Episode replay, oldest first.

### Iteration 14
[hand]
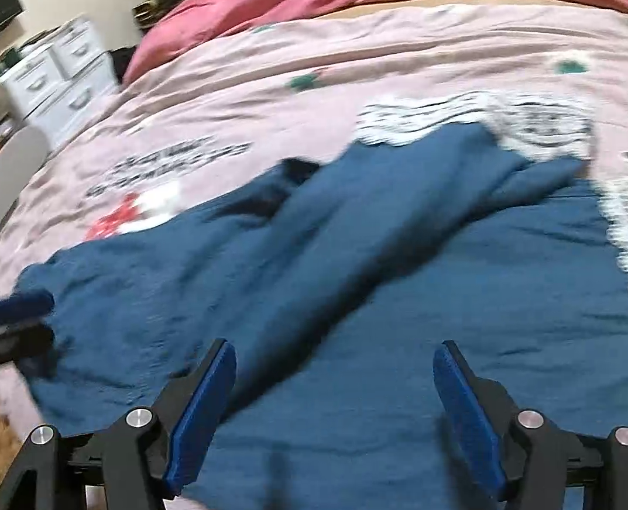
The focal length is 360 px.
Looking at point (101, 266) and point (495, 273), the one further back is point (101, 266).

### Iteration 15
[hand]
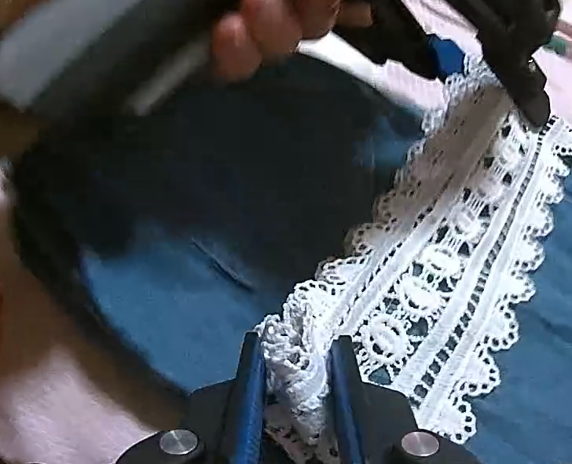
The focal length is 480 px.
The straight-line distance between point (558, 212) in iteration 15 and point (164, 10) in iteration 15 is 181 mm.
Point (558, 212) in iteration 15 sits 193 mm from the camera.
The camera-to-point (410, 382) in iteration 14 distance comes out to 147 mm.
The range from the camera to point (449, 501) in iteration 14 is 110 mm.
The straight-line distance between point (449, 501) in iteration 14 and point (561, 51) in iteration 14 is 428 mm.
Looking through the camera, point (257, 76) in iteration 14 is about 449 mm away.
